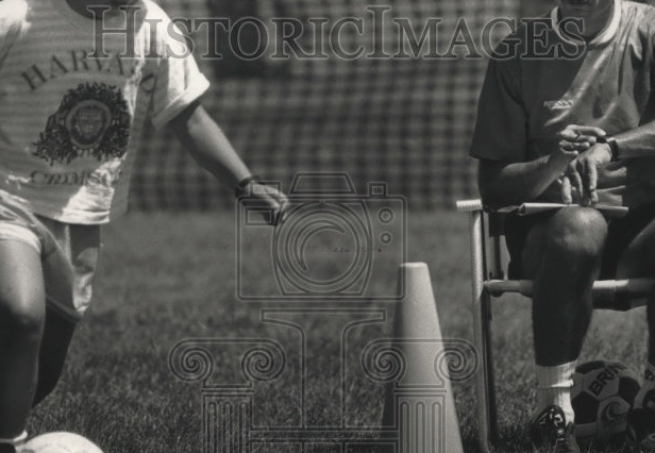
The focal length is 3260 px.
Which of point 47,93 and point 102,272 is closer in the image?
point 47,93

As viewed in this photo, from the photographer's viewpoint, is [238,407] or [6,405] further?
[238,407]

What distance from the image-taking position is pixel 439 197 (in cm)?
2520

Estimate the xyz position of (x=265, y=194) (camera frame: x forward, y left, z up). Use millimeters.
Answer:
(8984, 172, 89)

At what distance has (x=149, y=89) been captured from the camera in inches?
350

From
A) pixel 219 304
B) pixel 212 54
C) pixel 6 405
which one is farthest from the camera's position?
pixel 212 54

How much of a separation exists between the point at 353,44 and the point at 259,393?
20.2m

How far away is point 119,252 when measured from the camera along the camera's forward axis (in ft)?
65.8

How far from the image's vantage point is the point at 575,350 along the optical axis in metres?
10.0

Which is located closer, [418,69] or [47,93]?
[47,93]

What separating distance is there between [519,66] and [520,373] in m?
2.55

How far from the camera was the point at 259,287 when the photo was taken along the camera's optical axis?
17.4 m

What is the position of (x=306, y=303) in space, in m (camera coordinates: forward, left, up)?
(16.13, 0.10, -0.38)

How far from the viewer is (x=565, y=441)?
9935 millimetres

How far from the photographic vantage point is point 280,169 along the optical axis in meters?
27.0

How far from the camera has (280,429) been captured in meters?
10.4

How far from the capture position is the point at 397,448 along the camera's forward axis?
30.2ft

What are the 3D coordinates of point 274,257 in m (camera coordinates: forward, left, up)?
(18.86, 0.30, -0.18)

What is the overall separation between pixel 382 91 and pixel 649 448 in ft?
65.1

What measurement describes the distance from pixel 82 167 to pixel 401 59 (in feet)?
66.0

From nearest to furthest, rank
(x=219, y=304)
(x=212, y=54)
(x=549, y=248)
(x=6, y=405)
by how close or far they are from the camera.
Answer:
(x=6, y=405)
(x=549, y=248)
(x=219, y=304)
(x=212, y=54)

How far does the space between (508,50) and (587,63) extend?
287 millimetres

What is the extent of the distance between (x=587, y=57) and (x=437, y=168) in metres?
16.4
